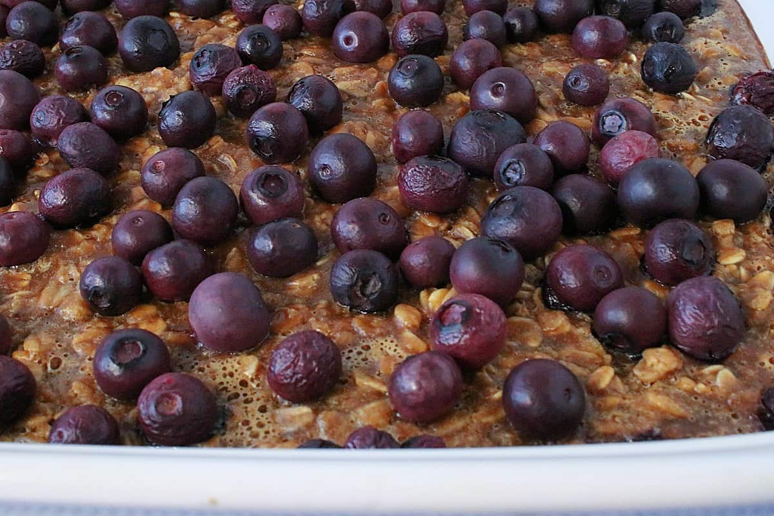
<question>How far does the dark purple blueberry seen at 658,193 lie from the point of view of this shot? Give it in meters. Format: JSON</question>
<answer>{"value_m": 0.207}</answer>
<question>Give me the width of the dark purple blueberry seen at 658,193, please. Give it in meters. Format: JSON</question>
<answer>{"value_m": 0.014}</answer>
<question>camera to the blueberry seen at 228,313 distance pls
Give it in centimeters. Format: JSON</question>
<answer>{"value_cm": 19.3}</answer>
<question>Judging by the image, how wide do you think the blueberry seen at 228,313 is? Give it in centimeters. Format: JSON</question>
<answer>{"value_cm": 1.4}</answer>
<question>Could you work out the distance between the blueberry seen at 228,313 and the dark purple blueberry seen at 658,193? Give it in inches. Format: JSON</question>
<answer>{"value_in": 3.0}</answer>
